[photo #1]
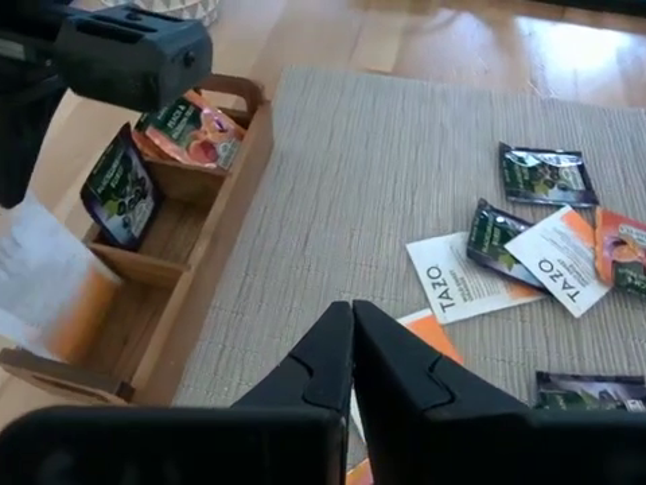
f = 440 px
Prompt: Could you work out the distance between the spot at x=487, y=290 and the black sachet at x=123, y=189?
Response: Looks like 25.9 cm.

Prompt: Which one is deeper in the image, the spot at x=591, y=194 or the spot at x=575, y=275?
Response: The spot at x=591, y=194, it's more distant.

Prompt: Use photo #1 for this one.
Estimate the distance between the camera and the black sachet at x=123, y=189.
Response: The black sachet at x=123, y=189 sits about 28.0 cm away.

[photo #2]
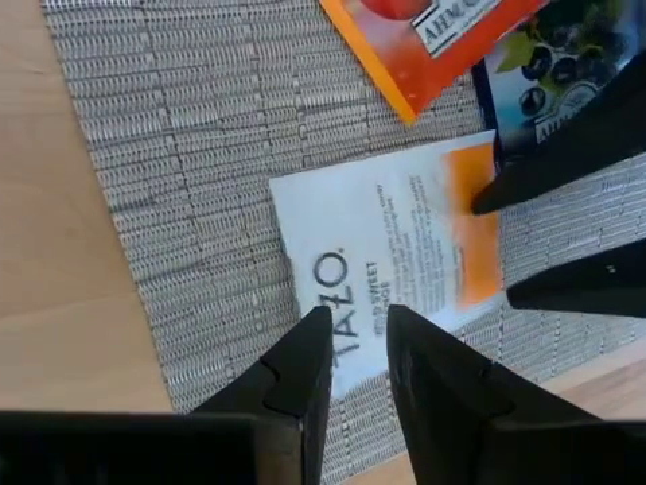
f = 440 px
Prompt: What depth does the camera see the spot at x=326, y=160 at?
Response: Somewhere near 12.7 cm.

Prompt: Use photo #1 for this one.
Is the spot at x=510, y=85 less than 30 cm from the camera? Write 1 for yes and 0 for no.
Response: 0

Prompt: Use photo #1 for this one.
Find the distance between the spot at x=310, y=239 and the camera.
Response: 33.1 cm.

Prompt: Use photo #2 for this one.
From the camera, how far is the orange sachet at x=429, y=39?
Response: I'd estimate 12.4 cm.

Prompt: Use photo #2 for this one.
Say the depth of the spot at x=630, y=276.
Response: It's 13.3 cm away.

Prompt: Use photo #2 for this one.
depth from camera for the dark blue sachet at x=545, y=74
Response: 14.5 cm or so.

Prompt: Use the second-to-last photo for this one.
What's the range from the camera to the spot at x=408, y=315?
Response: Maybe 29.8 cm.

